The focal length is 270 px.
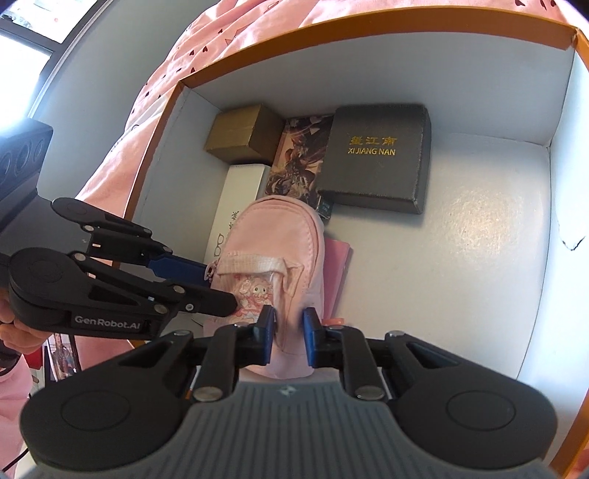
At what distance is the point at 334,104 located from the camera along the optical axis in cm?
19.4

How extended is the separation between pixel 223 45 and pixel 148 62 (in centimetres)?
107.5

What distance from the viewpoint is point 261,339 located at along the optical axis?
0.316 ft

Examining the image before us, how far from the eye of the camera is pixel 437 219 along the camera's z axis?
171 millimetres

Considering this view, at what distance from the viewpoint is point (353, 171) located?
0.582 ft

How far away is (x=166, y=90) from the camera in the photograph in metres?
0.375

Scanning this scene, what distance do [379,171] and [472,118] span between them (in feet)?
0.270

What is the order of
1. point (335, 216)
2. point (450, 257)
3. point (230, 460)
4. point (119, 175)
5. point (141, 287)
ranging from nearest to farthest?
point (230, 460) → point (141, 287) → point (450, 257) → point (335, 216) → point (119, 175)

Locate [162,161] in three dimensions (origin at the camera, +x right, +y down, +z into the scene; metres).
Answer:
(-0.108, -0.074, 0.210)

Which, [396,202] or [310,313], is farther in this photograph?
[396,202]

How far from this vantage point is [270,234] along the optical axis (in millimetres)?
180

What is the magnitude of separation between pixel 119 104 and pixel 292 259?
1349mm

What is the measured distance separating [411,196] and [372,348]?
0.337 feet

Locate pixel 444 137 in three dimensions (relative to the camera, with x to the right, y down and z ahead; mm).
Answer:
(116, -83, 173)

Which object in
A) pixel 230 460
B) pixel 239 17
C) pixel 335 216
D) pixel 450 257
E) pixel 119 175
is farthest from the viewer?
pixel 239 17

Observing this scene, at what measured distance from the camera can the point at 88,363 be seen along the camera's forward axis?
23.4cm

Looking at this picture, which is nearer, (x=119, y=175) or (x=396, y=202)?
(x=396, y=202)

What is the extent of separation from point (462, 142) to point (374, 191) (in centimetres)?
8.5

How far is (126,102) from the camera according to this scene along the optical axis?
3.343ft

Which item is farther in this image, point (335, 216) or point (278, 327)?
point (335, 216)

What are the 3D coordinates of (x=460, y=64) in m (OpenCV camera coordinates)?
(0.093, -0.100, 0.104)

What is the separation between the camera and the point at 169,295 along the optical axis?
0.139 m

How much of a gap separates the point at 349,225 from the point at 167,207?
15.5 centimetres
